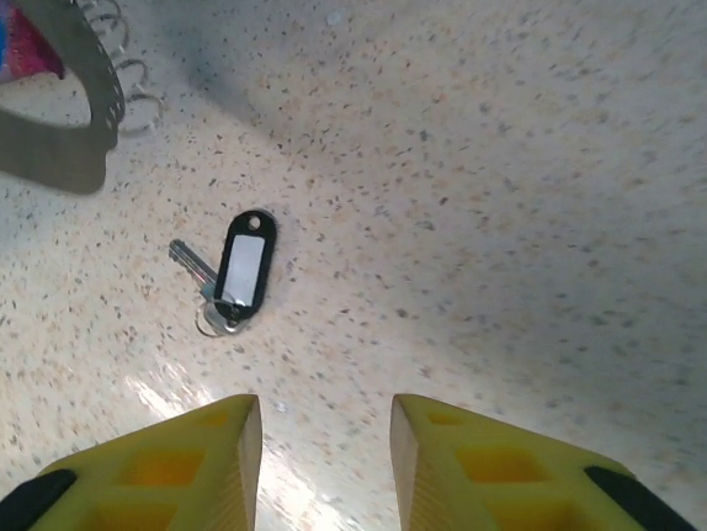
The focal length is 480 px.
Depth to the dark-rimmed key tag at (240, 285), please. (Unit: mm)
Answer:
206 millimetres.
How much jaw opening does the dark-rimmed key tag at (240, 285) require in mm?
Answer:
22 millimetres.
